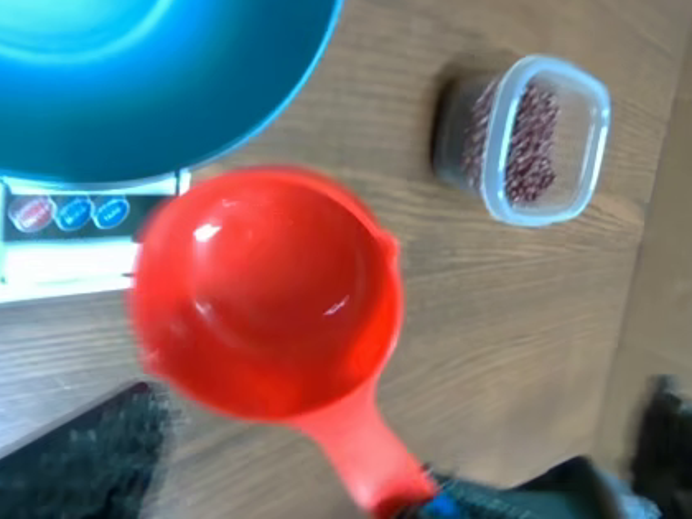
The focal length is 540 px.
For the teal bowl at <101, 50>, what's the left/right correction for the gripper in inches? Answer in JSON. Count right as positive.
Answer: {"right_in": -4.5}
What distance is the scoop at <266, 297> from the robot's fingertips in inches? Answer in JSON.
Answer: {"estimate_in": 2.5}
Suppose you drive the end effector forward by 3 inches. Would you still come up short of the teal bowl at <101, 50>? Answer in JSON.
Answer: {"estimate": true}
Which vertical adjustment, up or down in the camera picture, aims the jaws straight at the teal bowl at <101, 50>? Answer in JSON.
Answer: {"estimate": "up"}
